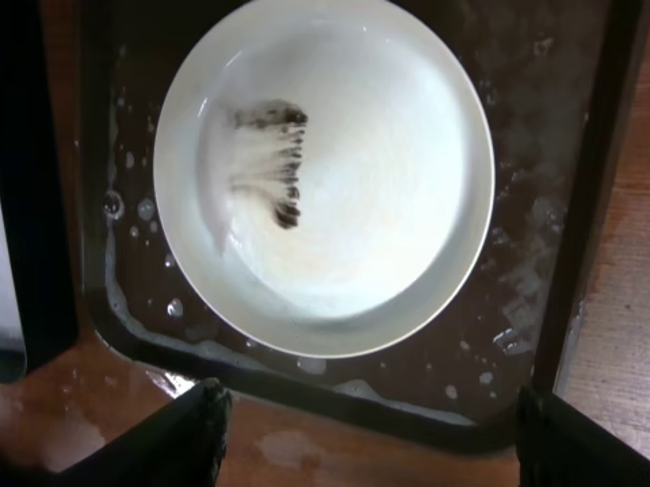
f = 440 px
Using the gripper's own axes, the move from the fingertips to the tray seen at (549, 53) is 8.4 cm to the right, 6.7 cm up and 15.2 cm forward.
